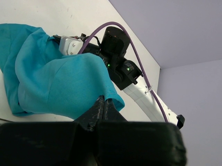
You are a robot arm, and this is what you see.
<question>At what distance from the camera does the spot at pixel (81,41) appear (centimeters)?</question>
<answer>33.6 cm.</answer>
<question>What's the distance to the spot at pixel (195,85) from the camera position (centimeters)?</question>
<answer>93.3 cm.</answer>
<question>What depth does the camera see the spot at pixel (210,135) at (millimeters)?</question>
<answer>758 mm.</answer>
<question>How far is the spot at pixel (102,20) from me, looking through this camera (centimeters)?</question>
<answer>67.9 cm.</answer>
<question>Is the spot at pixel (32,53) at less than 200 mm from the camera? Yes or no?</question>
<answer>No.</answer>
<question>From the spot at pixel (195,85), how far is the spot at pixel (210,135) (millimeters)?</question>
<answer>333 mm.</answer>
